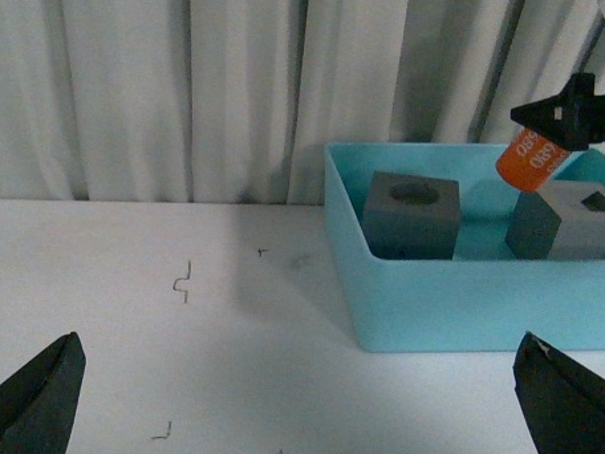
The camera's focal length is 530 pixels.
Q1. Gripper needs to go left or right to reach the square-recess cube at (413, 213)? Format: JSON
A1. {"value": "right"}

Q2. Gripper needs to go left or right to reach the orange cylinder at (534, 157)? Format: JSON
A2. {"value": "right"}

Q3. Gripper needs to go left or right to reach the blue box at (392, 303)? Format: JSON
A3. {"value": "right"}

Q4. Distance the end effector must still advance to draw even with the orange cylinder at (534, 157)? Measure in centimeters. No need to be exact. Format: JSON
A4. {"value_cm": 31}

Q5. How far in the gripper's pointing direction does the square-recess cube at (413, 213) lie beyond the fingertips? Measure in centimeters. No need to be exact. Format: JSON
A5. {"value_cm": 36}

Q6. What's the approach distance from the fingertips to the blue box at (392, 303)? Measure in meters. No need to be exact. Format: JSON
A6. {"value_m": 0.26}

